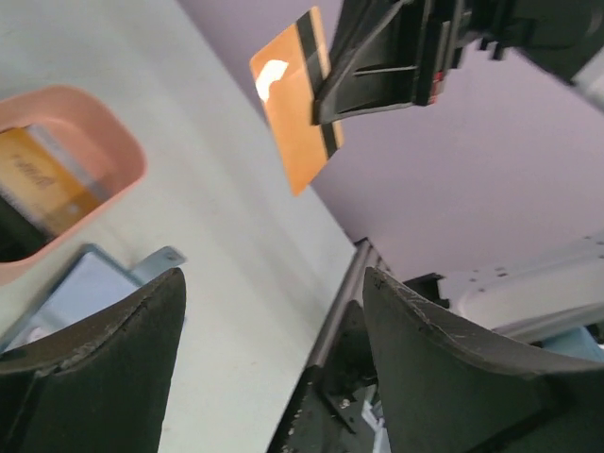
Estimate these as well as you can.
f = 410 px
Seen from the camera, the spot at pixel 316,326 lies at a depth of 20.5 inches.
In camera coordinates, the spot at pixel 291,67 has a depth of 7.7 inches.
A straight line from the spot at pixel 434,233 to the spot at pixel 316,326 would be 14.0 inches long.
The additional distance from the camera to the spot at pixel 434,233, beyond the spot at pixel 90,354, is 27.5 inches.
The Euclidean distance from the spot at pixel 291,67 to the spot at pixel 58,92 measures 9.1 inches.
